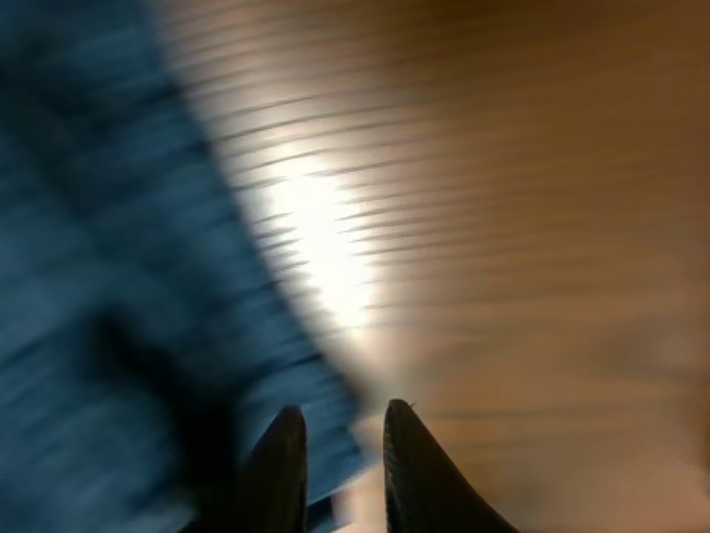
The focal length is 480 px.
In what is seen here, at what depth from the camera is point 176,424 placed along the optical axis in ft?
0.651

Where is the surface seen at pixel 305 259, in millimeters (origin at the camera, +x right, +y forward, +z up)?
(-17, 160, 2)

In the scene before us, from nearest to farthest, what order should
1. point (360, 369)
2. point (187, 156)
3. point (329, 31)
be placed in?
point (329, 31)
point (187, 156)
point (360, 369)

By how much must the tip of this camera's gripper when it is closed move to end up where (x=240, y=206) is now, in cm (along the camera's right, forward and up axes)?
(-3.3, 5.2, 5.3)

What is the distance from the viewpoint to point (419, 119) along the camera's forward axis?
13.1cm

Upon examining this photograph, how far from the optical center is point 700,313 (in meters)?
0.173

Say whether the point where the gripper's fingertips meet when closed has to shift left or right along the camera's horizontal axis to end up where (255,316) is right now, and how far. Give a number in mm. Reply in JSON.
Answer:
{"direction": "left", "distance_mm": 34}

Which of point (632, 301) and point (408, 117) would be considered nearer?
point (408, 117)

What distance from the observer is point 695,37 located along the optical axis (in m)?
0.118

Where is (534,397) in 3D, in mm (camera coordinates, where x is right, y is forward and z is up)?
(75, 203, -55)

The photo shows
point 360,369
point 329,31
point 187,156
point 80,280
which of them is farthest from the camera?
point 360,369

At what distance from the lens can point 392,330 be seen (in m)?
0.180

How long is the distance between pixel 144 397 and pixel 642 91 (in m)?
0.199

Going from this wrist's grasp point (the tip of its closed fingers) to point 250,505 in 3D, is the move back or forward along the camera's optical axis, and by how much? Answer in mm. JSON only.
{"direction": "back", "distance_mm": 35}

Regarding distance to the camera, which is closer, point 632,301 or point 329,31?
point 329,31

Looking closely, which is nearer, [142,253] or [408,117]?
[408,117]

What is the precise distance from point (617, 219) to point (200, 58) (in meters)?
0.130

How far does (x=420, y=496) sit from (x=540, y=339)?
134mm

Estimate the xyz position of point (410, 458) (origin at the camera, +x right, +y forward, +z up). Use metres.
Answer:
(0.008, 0.072, -0.029)

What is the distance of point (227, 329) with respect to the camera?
177 millimetres

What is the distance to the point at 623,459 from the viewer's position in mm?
231

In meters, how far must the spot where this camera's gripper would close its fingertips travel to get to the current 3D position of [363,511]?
0.199

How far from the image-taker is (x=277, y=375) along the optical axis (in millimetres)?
193

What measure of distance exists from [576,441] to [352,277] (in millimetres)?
141

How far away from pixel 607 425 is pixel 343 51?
194 mm

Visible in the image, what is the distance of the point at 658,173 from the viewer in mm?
140

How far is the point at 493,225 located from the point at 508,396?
87mm
